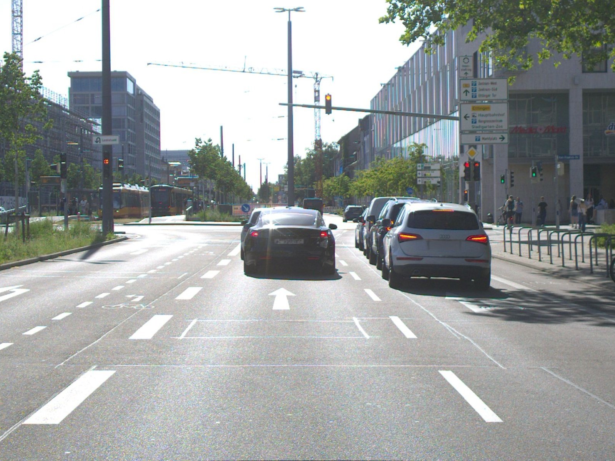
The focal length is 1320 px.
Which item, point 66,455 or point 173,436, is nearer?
point 66,455

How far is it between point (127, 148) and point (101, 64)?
3.69m

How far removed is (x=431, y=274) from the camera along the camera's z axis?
24.2 m

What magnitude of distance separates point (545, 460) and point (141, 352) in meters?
6.59

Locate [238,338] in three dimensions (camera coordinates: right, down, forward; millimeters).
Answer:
(-803, 1246, 15297)

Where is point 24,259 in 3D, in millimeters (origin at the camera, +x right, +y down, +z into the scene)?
(-6658, 675, 30981)

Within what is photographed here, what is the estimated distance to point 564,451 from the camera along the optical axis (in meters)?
8.27

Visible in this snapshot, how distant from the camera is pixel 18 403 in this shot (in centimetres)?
1007

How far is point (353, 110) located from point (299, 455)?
1903 inches

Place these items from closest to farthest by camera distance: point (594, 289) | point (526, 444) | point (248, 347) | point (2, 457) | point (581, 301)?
1. point (2, 457)
2. point (526, 444)
3. point (248, 347)
4. point (581, 301)
5. point (594, 289)

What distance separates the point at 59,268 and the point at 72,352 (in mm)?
16227

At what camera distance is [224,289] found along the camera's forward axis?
23591 mm

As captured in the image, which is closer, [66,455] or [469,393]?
[66,455]

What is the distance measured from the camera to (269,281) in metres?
26.1

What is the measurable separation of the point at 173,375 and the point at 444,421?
333cm

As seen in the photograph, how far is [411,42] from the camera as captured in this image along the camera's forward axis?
33.0 meters

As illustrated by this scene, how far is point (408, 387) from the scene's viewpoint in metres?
11.2

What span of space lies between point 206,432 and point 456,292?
50.6 ft

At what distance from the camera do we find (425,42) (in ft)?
106

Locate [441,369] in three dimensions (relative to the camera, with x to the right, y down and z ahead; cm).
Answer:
(125, 130, 1236)

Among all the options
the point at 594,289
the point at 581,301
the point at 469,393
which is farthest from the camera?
the point at 594,289

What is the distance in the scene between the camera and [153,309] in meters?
19.1
